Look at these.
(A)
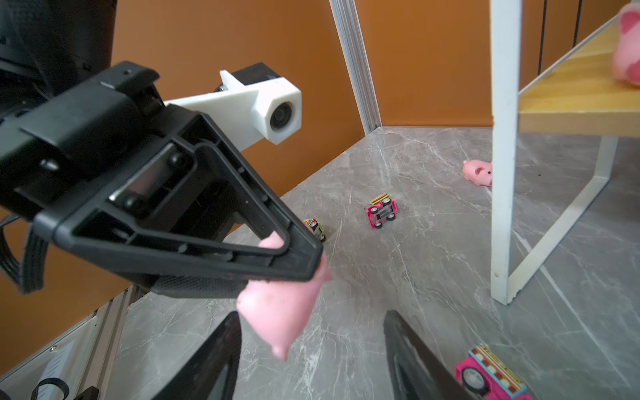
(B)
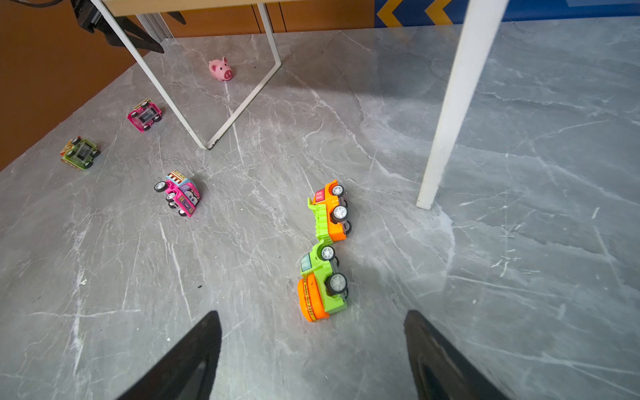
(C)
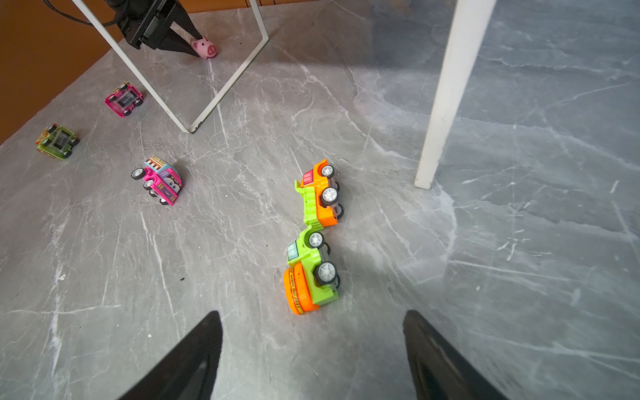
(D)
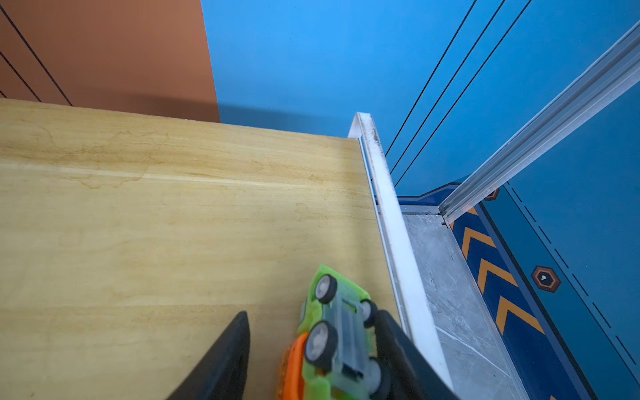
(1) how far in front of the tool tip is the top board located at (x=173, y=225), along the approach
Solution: approximately 4.4 cm
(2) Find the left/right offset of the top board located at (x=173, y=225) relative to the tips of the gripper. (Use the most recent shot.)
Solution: 7.6 cm to the left
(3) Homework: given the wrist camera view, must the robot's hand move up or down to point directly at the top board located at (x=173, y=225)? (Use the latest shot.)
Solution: up
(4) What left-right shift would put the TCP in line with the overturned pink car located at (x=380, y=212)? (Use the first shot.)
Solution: 10.3 cm to the right
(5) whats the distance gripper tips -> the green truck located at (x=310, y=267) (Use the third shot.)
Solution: approximately 5.4 cm
